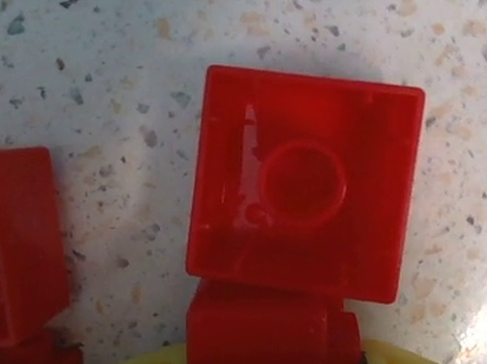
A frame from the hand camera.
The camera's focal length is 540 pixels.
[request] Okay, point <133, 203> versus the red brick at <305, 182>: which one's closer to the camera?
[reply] Going with the red brick at <305, 182>.
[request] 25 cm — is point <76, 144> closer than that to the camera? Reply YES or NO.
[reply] YES
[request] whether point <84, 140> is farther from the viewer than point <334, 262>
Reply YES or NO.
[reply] YES
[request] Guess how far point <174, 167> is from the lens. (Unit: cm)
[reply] It's roughly 10.5 cm from the lens.
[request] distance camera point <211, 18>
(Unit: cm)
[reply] That's 10.1 cm.
